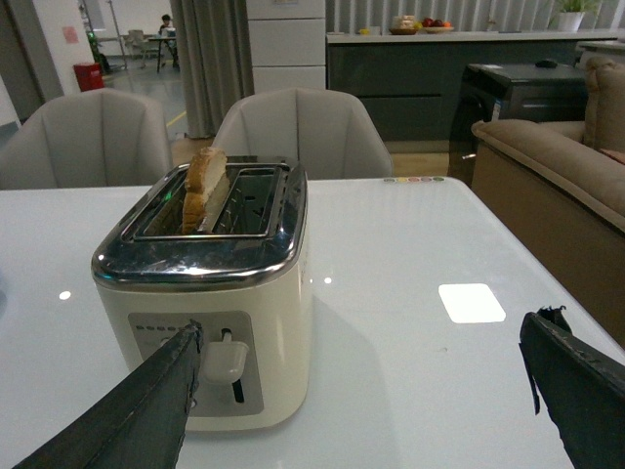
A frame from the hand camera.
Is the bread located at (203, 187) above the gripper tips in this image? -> yes
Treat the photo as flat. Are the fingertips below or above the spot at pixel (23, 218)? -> below
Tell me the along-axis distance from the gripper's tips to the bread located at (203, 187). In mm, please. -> about 234 millimeters
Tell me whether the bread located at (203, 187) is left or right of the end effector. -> left
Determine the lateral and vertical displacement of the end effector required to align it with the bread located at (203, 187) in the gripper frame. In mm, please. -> 103 millimeters left, 58 millimeters down
